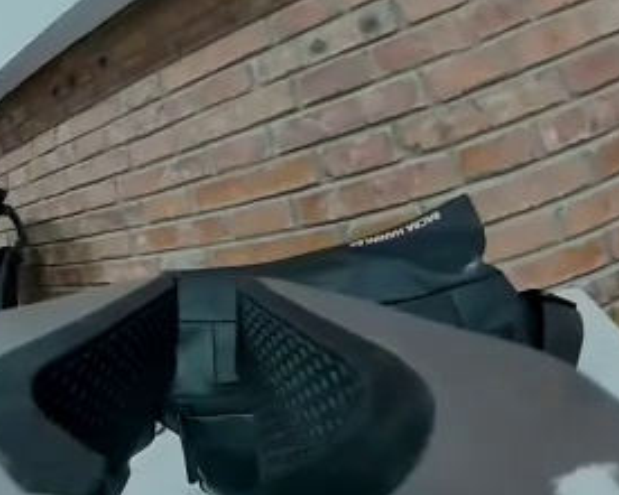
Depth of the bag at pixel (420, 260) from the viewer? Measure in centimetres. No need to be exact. Around 30 centimetres.
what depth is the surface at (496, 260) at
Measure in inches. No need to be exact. Around 19 inches.
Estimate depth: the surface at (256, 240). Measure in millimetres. Around 571 millimetres.
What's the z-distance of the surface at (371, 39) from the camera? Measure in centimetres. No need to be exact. Around 43 centimetres.
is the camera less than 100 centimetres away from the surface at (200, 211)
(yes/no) Yes.
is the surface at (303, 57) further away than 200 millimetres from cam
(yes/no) Yes.
